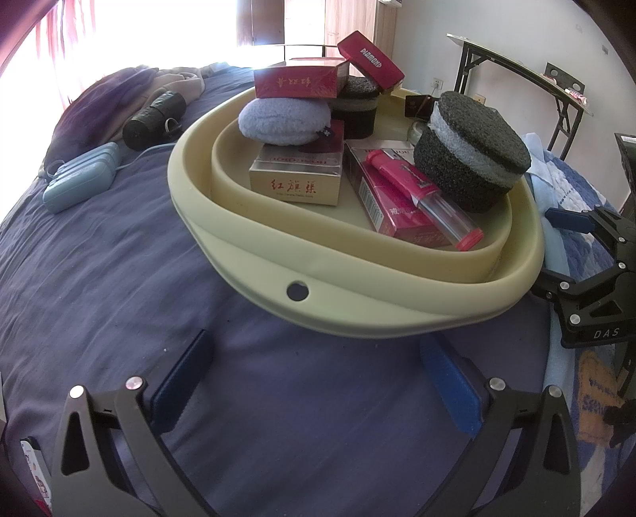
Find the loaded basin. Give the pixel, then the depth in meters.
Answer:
(358, 306), 0.066 meters

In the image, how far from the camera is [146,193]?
0.559ft

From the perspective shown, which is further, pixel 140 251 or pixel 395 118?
pixel 395 118

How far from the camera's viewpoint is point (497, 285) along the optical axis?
0.066m

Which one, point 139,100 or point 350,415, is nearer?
point 350,415

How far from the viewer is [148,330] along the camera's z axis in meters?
0.105

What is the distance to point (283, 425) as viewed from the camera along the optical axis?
0.084 m

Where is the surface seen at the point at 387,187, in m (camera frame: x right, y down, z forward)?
(0.036, -0.036, 0.113)

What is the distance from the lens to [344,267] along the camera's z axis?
6.7cm

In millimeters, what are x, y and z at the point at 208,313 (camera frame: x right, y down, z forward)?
(-53, 27, 113)

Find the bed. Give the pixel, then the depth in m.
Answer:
(119, 278), 0.123 m

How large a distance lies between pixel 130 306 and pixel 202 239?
3.42 inches

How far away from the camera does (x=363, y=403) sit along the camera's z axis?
0.091 metres

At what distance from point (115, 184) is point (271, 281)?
248 millimetres

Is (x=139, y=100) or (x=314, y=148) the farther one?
(x=139, y=100)

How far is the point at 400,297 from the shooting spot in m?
0.065

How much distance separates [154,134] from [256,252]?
0.258 meters

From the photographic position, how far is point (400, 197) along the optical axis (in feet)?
0.357

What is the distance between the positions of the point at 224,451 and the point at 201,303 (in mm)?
75
